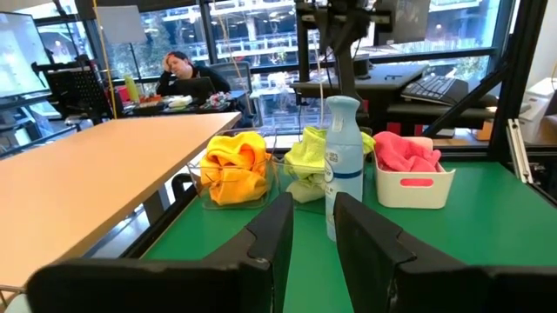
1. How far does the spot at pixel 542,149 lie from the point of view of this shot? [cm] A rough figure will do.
69 centimeters or so.
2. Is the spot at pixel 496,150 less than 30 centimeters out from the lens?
no
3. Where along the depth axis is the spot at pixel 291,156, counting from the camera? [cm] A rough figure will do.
Roughly 59 centimeters.
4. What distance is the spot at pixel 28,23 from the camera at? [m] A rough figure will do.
The camera is 3.46 meters from the spot at pixel 28,23.
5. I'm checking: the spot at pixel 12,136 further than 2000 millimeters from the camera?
yes
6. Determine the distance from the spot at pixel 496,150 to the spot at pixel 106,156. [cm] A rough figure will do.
Roughly 114 centimeters.
